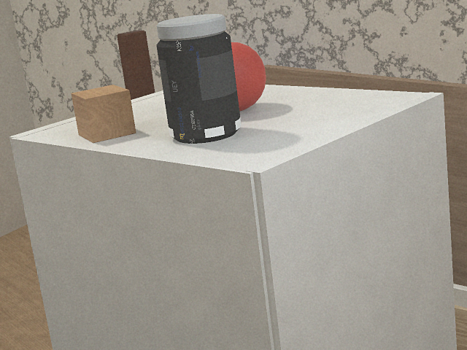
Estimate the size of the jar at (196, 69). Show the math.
True span: about 11.8 cm
Opposite edges: (189, 16), (207, 141)
Span in pixels = sqrt((207 - 189)^2 + (141 - 16)^2) = 126 px
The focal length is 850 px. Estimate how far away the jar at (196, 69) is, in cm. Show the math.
Distance from the camera = focal length * true span / span in pixels = 850 * 11.8 / 126 = 79.6 cm
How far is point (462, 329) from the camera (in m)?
1.22
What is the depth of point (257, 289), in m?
0.72
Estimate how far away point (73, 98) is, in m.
0.88
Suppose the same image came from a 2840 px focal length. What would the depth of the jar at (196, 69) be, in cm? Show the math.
Distance from the camera = focal length * true span / span in pixels = 2840 * 11.8 / 126 = 266.0 cm
